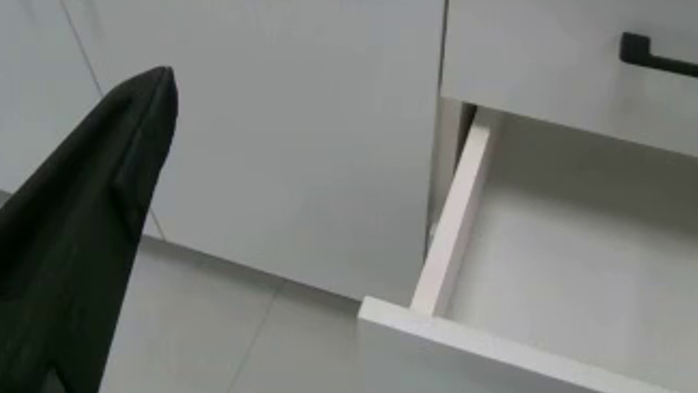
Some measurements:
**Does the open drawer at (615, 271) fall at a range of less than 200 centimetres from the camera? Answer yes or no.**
Yes.

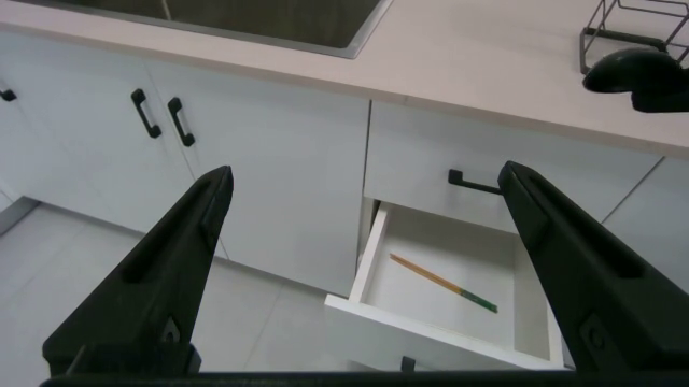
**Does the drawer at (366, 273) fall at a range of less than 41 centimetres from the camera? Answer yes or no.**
No.

